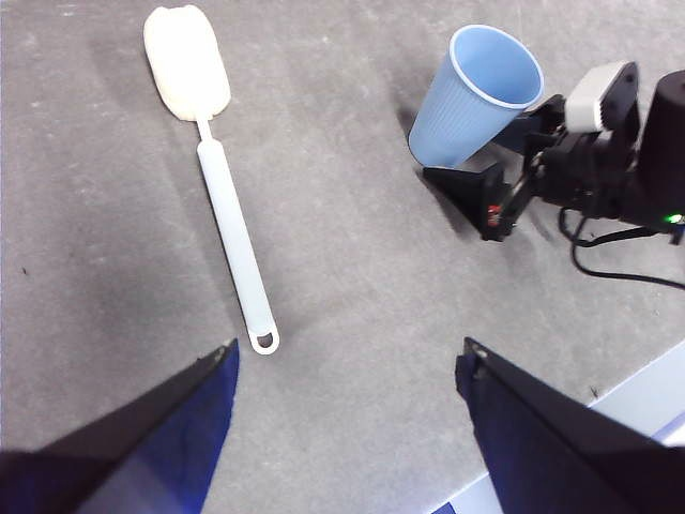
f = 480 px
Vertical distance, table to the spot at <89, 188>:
0 millimetres
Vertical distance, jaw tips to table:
210 millimetres
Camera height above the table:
335 millimetres
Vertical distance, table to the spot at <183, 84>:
35 millimetres
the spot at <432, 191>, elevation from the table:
0 millimetres
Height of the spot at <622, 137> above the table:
148 millimetres
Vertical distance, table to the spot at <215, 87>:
32 millimetres
